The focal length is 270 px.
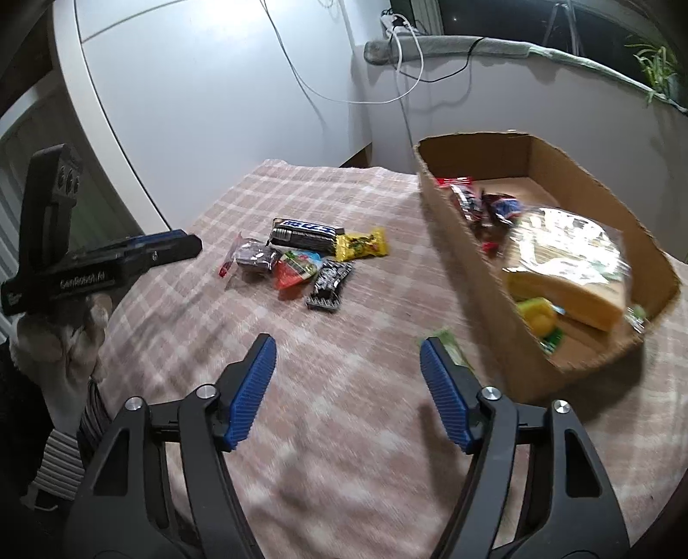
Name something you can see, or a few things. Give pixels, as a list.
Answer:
- cardboard box [468, 265]
- green packet [449, 343]

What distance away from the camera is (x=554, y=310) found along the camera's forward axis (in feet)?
0.404

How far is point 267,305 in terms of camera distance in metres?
0.226

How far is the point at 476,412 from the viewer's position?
0.211ft

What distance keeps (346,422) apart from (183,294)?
0.228 metres

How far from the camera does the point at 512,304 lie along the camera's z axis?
10.7 cm

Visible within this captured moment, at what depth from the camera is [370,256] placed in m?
0.240

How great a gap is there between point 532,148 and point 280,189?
1.164 ft

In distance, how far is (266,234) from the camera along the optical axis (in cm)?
30.1

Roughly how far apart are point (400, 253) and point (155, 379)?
10.43 inches

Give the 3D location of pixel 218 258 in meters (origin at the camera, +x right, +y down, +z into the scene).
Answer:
(-0.152, -0.015, 0.290)

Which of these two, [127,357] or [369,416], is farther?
[127,357]

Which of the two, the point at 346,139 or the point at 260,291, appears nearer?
the point at 260,291

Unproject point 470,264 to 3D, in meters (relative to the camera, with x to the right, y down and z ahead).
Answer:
(0.084, -0.004, 0.165)

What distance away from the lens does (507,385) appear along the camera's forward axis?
13.4 cm

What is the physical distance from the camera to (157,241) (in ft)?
0.496

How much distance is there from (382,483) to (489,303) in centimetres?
12.4

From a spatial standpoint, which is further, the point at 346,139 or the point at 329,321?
the point at 346,139
